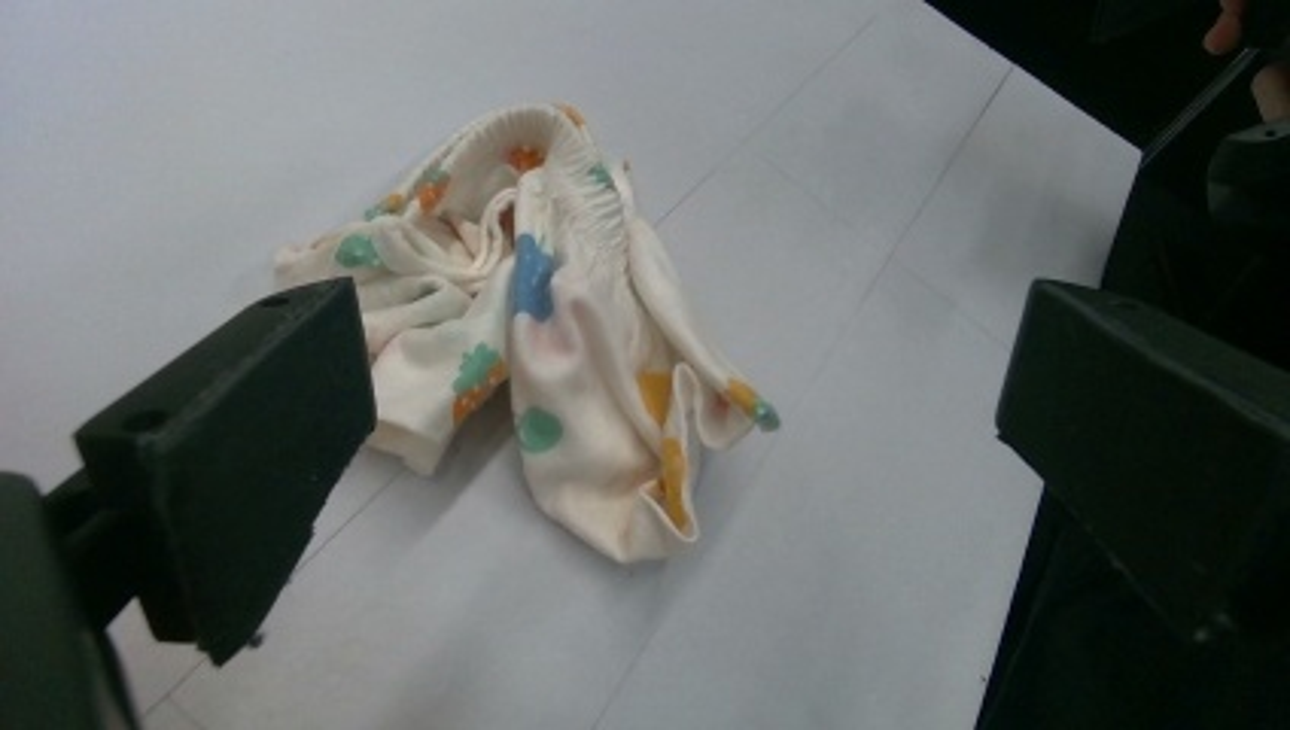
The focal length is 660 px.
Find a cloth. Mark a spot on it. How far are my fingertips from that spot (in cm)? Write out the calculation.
Where the fingertips would meet: pixel (674, 336), depth ~ 10.8 cm
Cloth: pixel (509, 266), depth ~ 20.6 cm
Ahead = object depth - fingertip depth = 20.6 - 10.8 = 9.8 cm
Right of the fingertips ~ -4.7 cm
Down from the fingertips ~ -2.6 cm
Distance = sqrt(ahead**2 + right**2 + down**2) = sqrt(9.8**2 + (-4.7)**2 + (-2.6)**2) = 11.2 cm
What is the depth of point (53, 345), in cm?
18.9
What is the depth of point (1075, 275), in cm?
36.7
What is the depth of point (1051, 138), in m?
0.426
